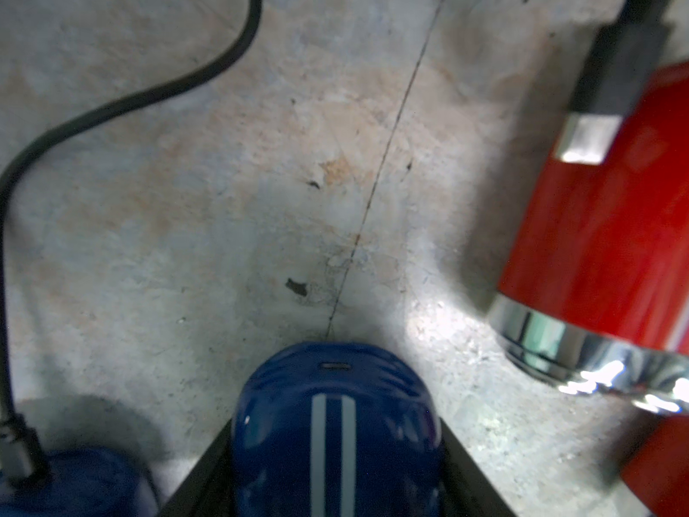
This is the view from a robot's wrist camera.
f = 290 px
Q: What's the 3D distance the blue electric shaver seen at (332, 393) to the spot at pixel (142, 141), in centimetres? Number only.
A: 7.7
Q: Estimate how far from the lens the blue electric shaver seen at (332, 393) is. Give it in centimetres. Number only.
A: 6.5
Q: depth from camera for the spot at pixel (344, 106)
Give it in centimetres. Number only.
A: 7.6
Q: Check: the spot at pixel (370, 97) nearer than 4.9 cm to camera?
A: No
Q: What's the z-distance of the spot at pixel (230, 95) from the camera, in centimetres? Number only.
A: 7.3
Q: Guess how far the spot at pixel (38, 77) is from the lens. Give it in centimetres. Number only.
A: 7.0
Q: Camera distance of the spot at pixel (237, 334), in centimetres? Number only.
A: 9.0
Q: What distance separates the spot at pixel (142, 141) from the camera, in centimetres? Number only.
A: 7.5
